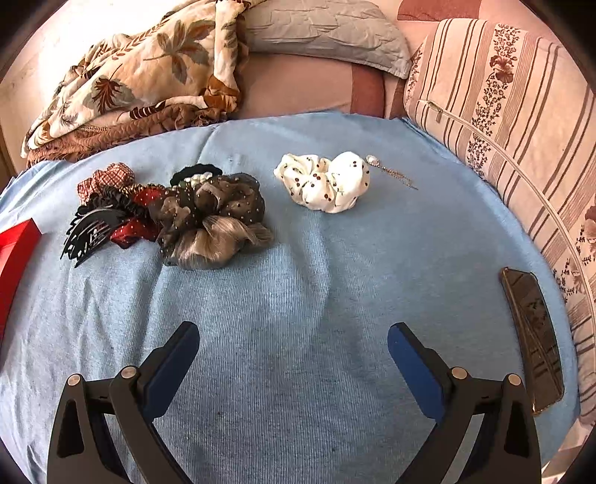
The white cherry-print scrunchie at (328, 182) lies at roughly 18.4 cm from the camera.
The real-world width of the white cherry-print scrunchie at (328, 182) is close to 7.9 cm.
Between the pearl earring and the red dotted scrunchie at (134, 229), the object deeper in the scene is the pearl earring.
